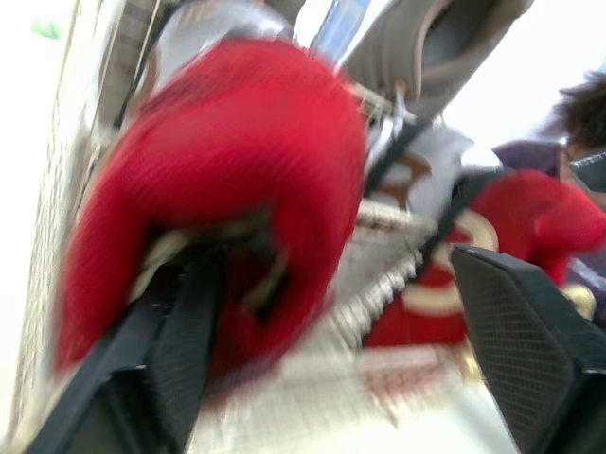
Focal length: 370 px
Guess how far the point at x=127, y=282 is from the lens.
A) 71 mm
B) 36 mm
A) 71 mm
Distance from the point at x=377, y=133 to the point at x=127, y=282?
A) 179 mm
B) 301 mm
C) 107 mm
A) 179 mm
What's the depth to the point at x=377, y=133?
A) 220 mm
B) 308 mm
A) 220 mm
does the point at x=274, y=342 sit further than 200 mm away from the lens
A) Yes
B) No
B) No
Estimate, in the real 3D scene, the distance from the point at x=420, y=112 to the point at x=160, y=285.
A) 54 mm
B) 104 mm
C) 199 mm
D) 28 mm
C) 199 mm
